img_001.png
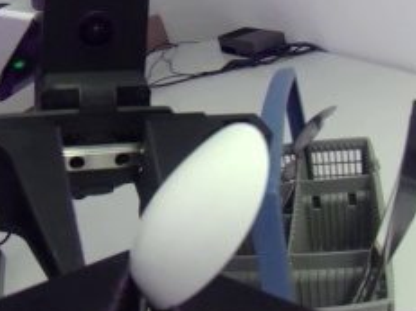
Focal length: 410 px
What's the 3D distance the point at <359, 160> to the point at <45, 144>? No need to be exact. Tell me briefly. Looks like 36 cm.
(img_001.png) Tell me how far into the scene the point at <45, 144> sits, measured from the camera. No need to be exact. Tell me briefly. The point at <45, 144> sits about 14 cm away.
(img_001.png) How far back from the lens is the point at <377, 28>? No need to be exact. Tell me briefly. 86 cm or so.
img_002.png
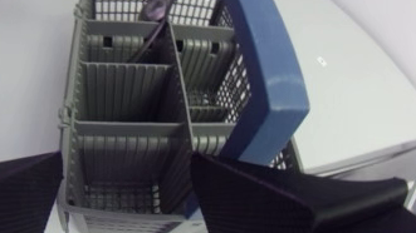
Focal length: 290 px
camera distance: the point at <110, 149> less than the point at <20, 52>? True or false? True
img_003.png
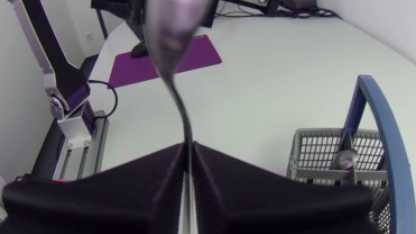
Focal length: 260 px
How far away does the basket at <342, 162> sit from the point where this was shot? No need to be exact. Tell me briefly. The depth is 27 cm.
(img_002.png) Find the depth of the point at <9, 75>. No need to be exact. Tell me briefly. Close to 28 cm.
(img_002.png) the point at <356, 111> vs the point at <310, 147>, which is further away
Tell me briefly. The point at <356, 111> is farther.
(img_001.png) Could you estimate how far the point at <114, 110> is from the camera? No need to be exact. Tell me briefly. Approximately 16 cm.
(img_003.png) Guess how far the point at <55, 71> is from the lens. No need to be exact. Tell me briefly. Close to 40 cm.
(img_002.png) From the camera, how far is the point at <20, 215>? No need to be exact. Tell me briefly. Maybe 7 cm.
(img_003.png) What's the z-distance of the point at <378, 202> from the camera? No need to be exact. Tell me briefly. That's 27 cm.
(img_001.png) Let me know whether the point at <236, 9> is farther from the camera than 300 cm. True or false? False
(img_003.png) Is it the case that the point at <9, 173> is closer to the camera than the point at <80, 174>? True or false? False
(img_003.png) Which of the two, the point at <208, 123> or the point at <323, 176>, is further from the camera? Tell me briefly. Farther: the point at <208, 123>
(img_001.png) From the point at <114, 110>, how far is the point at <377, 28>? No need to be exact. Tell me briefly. Around 87 cm.
